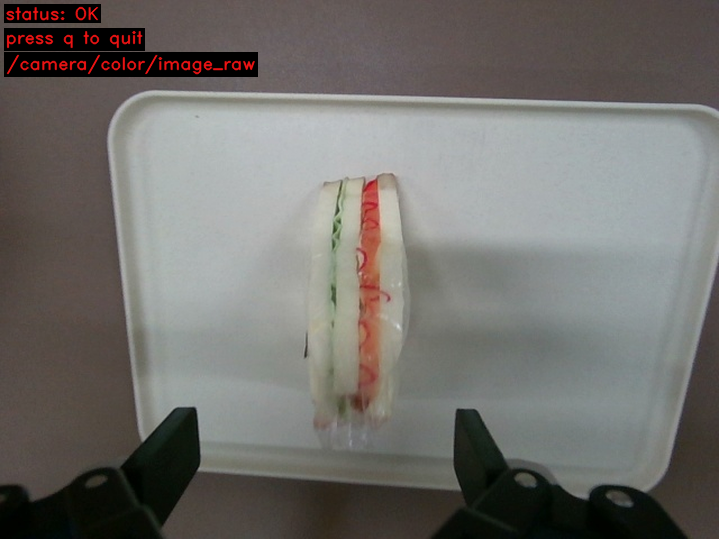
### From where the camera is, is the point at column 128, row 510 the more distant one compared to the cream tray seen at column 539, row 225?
No.

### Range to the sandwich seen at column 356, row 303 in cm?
Its depth is about 21.0 cm.

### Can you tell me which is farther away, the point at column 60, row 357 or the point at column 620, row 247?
That would be the point at column 60, row 357.

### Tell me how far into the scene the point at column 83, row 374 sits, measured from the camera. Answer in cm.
Somewhere near 32.5 cm.

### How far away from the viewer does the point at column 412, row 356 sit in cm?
Estimated at 30.1 cm.

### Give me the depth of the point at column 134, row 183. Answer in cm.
Its depth is about 28.5 cm.

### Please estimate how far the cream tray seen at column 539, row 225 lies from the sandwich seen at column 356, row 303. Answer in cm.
About 13.9 cm apart.

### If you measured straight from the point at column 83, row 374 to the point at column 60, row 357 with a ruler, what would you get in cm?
About 2.1 cm.

